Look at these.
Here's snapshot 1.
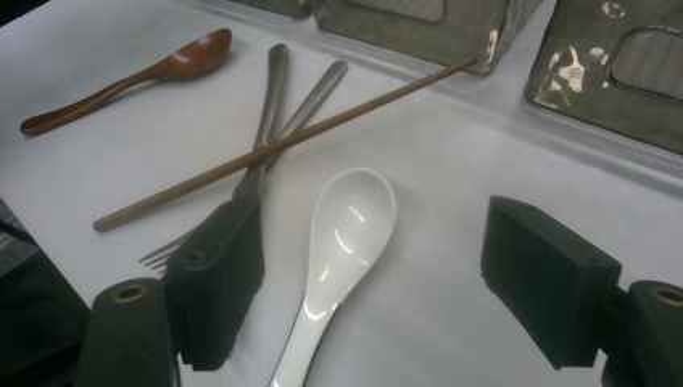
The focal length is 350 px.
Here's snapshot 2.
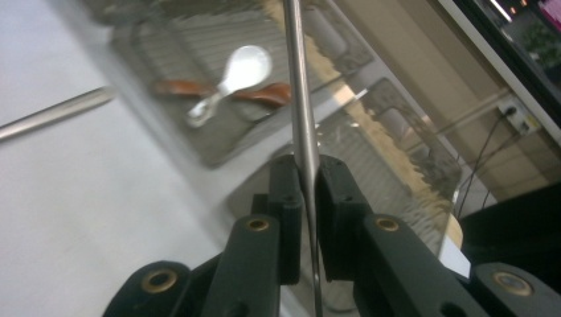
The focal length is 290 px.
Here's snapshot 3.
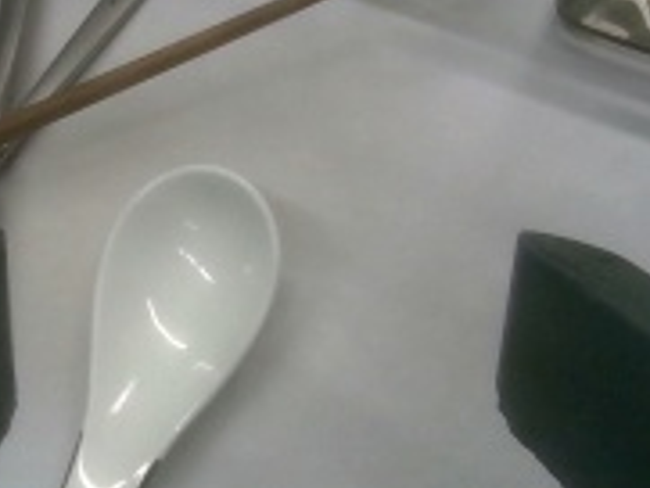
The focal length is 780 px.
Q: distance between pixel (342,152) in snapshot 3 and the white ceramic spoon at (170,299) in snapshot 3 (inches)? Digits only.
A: 2.6
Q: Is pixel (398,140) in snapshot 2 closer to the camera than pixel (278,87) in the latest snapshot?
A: No.
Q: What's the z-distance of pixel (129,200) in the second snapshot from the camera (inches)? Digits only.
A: 8.0
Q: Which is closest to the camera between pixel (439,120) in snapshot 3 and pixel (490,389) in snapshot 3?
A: pixel (490,389) in snapshot 3
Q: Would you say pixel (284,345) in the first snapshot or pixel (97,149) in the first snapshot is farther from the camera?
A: pixel (97,149) in the first snapshot
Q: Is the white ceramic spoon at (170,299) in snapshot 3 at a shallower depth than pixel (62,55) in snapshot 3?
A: Yes.
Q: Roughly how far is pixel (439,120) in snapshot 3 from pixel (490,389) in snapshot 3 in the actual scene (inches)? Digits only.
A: 3.0
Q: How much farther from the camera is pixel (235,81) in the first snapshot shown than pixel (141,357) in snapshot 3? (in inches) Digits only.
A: 4.1
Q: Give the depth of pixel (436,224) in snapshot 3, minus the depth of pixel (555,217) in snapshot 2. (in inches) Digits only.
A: -32.0
